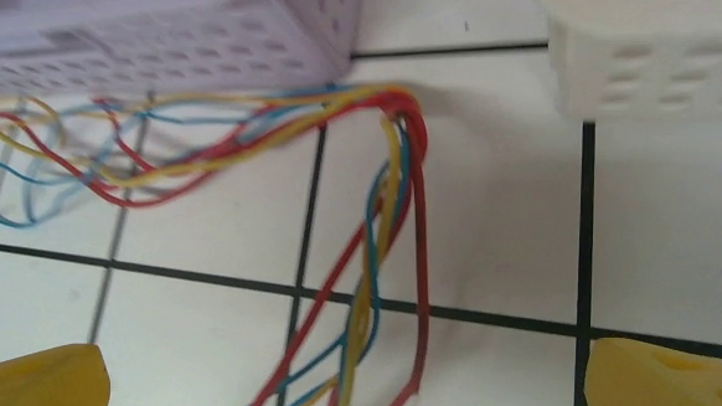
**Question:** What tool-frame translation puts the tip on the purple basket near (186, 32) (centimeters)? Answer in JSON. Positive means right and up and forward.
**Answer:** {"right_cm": -5.5, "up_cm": 4.4, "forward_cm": 11.1}

